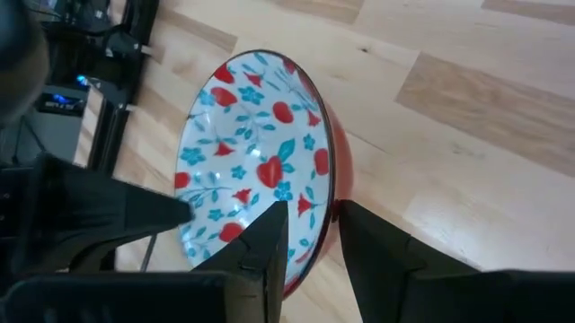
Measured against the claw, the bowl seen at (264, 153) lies left.
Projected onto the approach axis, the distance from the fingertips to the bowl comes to 0.07 m.
